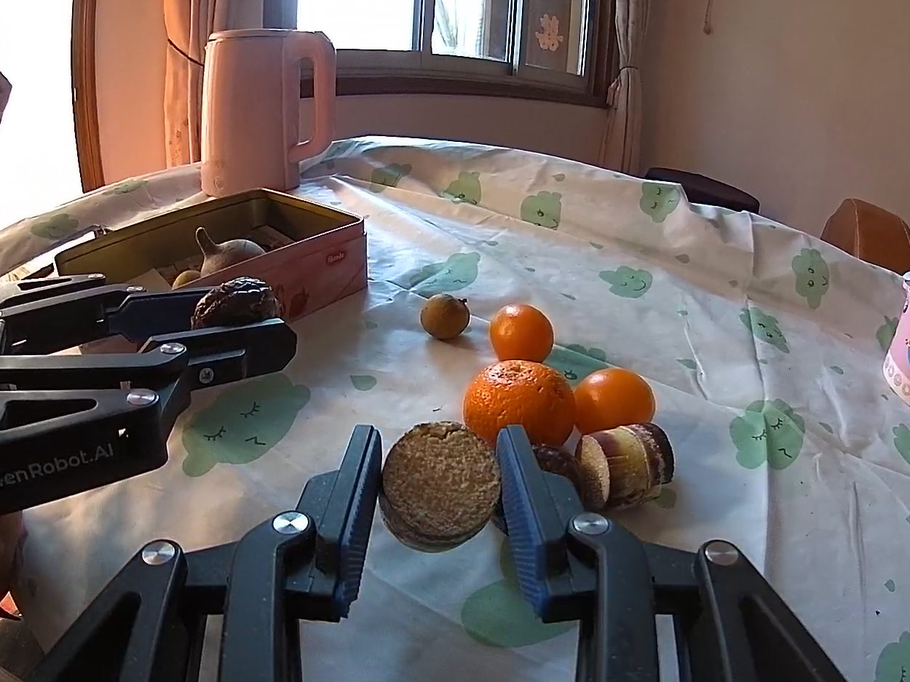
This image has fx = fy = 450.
How wide does the hand have to open to take the brown fruit at (444,317)? Report lengths in millimetres. Answer in JSON.

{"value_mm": 28}

Depth to the brown fruit at (444,317), please. Report lengths in millimetres. Answer in JSON.

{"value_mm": 250}

